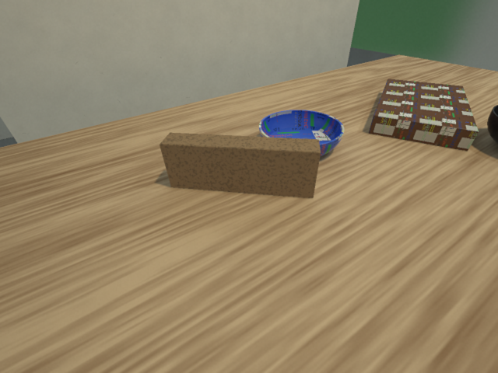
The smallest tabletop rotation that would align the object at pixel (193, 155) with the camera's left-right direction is 9 deg.
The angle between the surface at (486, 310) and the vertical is 90 deg.
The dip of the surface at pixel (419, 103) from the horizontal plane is 0 deg.
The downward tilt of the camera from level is 38 deg.
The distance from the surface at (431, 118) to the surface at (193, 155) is 13.4 inches.
